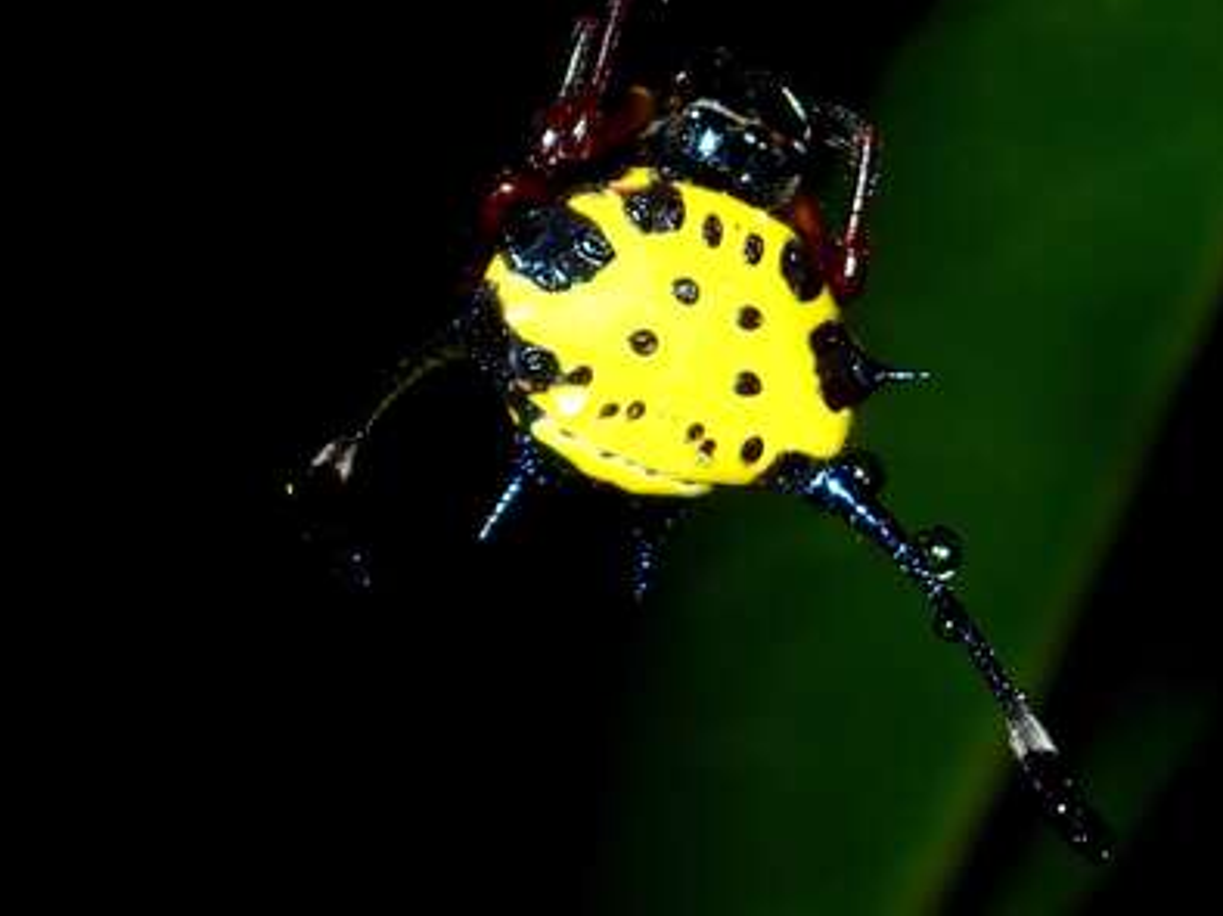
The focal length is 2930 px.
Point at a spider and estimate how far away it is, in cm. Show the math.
Location: (696, 327)
Edges: (541, 116), (1094, 855)
Size in pixels = √((1094 - 541)² + (855 - 116)²) = 923 px
True size ≈ 2.0 cm
Distance = focal length · true size / size in pixels = 2930 · 2.0 / 923 = 6.3 cm
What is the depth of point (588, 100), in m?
0.065
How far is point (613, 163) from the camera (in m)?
0.065
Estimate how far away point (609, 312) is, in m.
0.062
